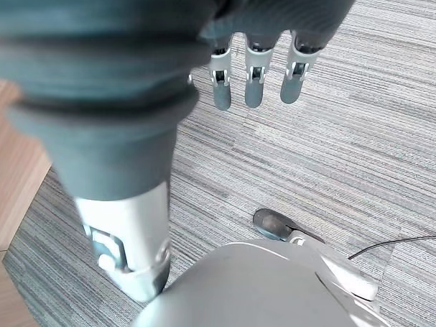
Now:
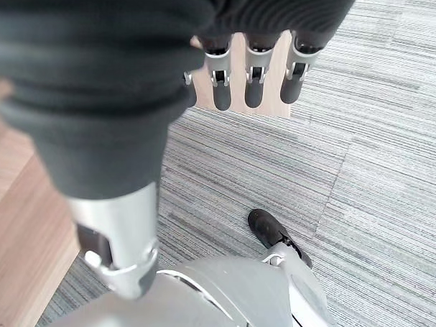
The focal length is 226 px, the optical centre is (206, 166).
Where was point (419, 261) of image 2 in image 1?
[308, 162]
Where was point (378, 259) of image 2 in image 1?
[276, 163]
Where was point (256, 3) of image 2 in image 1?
on the gripper
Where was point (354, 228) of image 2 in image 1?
[261, 140]
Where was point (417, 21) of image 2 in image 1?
out of view
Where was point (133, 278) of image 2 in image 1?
on the gripper
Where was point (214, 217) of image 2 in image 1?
hidden
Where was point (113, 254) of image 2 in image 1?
on the gripper
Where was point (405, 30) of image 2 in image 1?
out of view
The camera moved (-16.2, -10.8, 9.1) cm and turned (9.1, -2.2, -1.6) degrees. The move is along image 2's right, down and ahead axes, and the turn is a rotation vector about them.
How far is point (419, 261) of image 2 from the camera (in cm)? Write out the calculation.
Match in image 1: (308, 162)
Lens distortion: small
With the camera's turn undone = (308, 162) rotated by (-9.1, 2.2, 1.6) degrees = (319, 201)
Parallax in x = 319 − 419 = -100 px
Pixels from centre = 319 − 206 = 113 px
Depth = (focal length × move right − pixels from centre × move ahead) / parallax = (226 × (-16.2) − 113 × 9.1) / (-100) = (-3661.2 − 1028.3) / (-100) = -4689.5 / (-100) = 46.9 cm
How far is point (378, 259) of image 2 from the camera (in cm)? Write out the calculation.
Match in image 1: (276, 163)
Lens distortion: small
With the camera's turn undone = (276, 163) rotated by (-9.1, 2.2, 1.6) degrees = (286, 201)
Parallax in x = 286 − 378 = -92 px
Pixels from centre = 286 − 206 = 80 px
Depth = (focal length × move right − pixels from centre × move ahead) / parallax = (226 × (-16.2) − 80 × 9.1) / (-92) = (-3661.2 − 728) / (-92) = -4389.2 / (-92) = 47.7 cm
